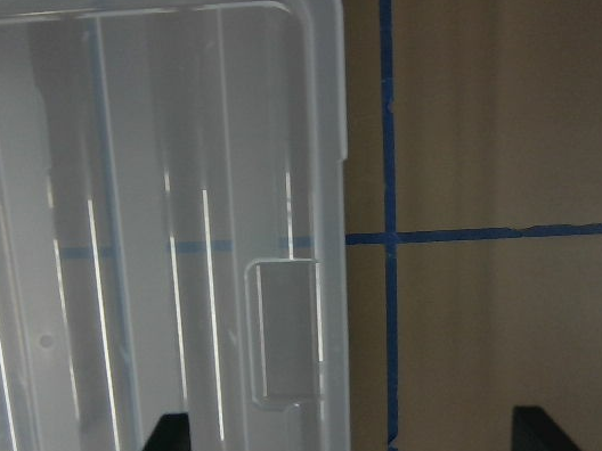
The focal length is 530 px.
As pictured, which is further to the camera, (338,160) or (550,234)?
(550,234)

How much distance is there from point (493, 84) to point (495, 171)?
0.241ft

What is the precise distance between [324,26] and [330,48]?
0.010 meters

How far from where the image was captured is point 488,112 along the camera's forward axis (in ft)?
1.463

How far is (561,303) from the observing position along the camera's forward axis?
47.2 centimetres

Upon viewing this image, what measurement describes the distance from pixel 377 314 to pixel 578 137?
0.233m

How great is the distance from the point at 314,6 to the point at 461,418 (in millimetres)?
405

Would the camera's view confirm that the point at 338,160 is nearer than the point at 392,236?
Yes

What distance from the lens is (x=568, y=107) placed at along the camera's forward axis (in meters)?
0.442

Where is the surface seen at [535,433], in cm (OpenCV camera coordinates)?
(5.8, 5.2, 13.0)

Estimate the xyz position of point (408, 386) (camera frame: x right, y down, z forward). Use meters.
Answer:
(0.101, 0.152, 0.492)

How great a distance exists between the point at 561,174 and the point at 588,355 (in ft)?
0.564

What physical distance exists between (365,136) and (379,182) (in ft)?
0.139

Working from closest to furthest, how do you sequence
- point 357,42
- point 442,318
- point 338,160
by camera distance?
point 338,160, point 357,42, point 442,318

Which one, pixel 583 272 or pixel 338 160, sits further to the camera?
pixel 583 272

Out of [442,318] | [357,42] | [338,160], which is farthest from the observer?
[442,318]

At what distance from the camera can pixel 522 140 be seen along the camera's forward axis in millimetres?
449

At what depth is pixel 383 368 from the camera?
1.608 ft

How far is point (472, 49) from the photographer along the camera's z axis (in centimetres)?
43.7

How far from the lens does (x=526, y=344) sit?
1.575ft

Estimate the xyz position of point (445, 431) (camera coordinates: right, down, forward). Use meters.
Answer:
(0.138, 0.196, 0.498)

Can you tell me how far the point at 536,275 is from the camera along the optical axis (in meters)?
0.468

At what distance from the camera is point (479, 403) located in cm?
49.2
